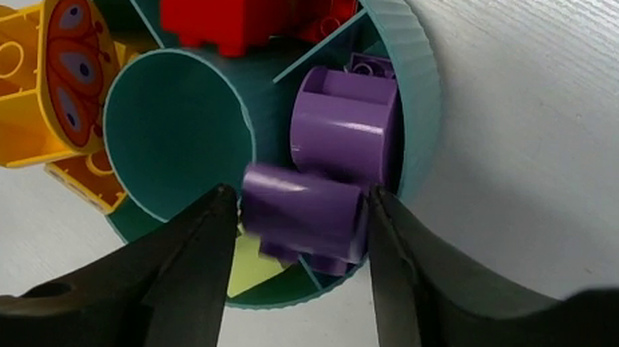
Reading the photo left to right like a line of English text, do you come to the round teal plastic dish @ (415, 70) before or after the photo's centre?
After
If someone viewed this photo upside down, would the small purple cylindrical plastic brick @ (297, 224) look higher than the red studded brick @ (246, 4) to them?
Yes
